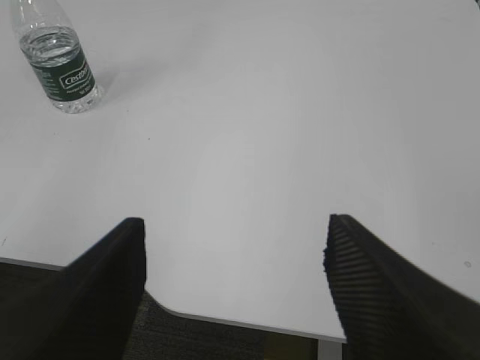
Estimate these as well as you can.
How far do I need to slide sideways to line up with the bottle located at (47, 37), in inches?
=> left 7.5
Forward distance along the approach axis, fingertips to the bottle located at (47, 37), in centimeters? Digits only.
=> 31.1
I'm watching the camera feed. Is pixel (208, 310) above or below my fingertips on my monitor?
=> below
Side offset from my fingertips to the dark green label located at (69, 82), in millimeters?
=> left 187
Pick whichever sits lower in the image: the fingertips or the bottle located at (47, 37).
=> the fingertips
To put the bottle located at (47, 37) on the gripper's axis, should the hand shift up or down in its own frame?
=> up
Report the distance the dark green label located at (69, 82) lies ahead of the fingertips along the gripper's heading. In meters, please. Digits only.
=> 0.331
